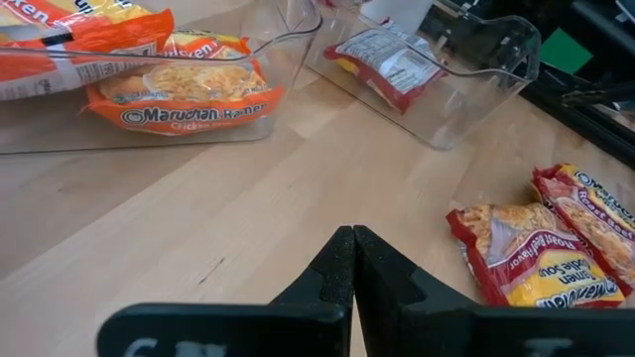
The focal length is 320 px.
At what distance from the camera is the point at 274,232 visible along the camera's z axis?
23.6 cm

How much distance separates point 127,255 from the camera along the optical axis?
19.5 cm

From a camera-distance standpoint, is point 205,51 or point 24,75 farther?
point 205,51

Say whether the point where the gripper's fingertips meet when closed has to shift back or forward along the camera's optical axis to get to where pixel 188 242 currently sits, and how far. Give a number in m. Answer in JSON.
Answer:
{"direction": "forward", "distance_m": 0.102}

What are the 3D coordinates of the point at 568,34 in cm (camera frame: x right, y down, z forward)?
(63.6, -38.0, 81.5)

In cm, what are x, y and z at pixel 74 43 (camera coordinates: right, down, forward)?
(-14.7, -8.3, 19.0)

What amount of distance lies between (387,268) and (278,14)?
1.429 ft

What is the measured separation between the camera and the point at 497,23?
0.471m

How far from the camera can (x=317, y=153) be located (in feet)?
0.974

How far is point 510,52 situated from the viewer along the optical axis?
1.562ft

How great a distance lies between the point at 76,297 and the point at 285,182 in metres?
0.152

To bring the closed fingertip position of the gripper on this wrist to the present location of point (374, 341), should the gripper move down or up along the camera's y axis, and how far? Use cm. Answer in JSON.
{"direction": "down", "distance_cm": 1.9}

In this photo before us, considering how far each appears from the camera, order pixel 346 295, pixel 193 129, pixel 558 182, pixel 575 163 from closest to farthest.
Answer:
pixel 346 295, pixel 193 129, pixel 558 182, pixel 575 163

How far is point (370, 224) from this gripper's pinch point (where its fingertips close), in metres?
0.162

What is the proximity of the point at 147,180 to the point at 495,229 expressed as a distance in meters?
0.270

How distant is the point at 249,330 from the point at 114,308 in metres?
0.185

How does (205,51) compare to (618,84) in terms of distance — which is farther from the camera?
(618,84)

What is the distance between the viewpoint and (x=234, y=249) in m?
0.219

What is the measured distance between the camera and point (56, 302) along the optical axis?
0.561 ft

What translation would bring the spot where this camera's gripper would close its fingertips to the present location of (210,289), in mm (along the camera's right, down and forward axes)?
(-78, 48, 90)

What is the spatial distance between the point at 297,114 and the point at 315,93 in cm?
4.5

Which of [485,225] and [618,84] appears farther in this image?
[618,84]

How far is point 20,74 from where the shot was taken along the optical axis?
181mm

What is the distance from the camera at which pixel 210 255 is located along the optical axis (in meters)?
0.211

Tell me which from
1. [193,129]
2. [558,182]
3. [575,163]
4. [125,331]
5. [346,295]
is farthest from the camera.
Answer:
[575,163]

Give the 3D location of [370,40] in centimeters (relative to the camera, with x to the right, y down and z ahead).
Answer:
(5.5, -15.5, 34.8)

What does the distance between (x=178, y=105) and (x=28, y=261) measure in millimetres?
126
